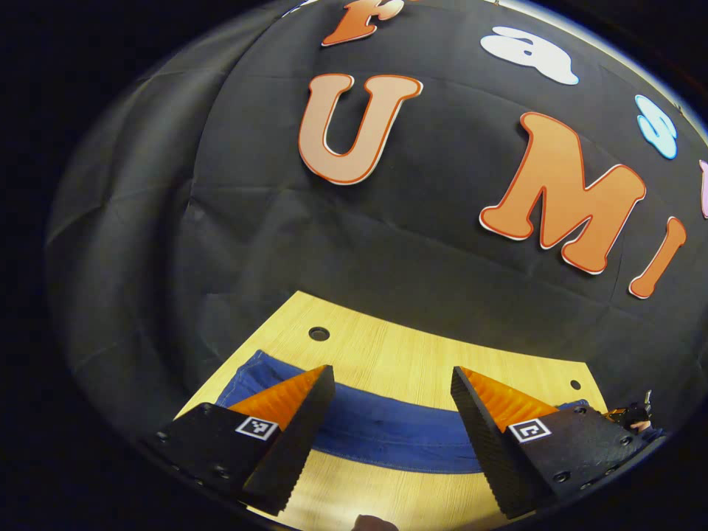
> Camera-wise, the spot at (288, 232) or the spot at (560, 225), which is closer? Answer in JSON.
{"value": "spot at (560, 225)"}
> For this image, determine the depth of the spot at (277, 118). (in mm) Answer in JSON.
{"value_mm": 465}
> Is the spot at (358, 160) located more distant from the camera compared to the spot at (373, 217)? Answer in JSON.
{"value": false}
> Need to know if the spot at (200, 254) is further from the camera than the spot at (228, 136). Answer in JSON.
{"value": true}
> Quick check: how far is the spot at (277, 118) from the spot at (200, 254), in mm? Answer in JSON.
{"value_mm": 511}
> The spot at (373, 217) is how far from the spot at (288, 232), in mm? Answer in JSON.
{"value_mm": 262}
